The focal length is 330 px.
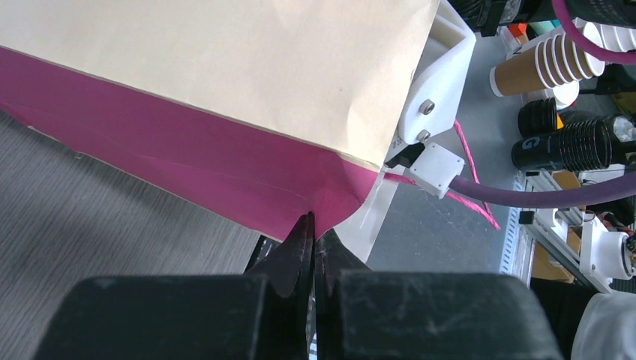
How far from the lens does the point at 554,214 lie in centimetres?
70.1

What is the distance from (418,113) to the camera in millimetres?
122

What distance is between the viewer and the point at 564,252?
0.738 metres

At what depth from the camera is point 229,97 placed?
0.313ft

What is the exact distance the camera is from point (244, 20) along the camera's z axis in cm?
10.1

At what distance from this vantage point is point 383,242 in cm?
44.5

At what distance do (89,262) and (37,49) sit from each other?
0.675ft

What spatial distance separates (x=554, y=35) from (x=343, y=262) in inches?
28.43

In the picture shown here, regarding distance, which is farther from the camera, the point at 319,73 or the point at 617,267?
the point at 617,267

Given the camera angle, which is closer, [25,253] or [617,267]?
[25,253]

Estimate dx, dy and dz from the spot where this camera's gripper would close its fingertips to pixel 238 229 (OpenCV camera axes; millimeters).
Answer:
(-78, 30, 183)

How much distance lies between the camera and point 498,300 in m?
0.032

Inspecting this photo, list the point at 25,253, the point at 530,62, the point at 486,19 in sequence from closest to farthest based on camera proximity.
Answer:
the point at 486,19
the point at 25,253
the point at 530,62

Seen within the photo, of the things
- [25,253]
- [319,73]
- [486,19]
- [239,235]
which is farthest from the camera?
[239,235]

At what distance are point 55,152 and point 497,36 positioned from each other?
794mm

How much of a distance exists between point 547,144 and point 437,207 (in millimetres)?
294

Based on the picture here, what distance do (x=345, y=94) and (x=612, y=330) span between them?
96.1 cm

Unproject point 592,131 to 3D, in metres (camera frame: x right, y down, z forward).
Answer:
(0.479, -0.088, 0.559)

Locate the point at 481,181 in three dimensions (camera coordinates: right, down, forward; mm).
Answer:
(304, -2, 600)

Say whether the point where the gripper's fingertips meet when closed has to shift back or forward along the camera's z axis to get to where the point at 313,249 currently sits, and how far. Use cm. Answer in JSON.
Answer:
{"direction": "back", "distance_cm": 4.4}

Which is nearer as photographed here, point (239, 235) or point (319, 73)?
point (319, 73)

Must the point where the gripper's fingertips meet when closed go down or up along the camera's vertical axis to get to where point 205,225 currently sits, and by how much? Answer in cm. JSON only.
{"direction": "down", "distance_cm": 2.4}

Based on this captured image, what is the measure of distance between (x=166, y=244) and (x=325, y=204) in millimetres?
229

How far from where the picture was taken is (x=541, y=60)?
1.841ft

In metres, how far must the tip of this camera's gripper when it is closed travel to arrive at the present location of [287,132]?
0.068

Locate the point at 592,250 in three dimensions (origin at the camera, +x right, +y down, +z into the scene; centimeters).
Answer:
(64.5, 16.1, 75.1)

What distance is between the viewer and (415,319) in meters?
0.031
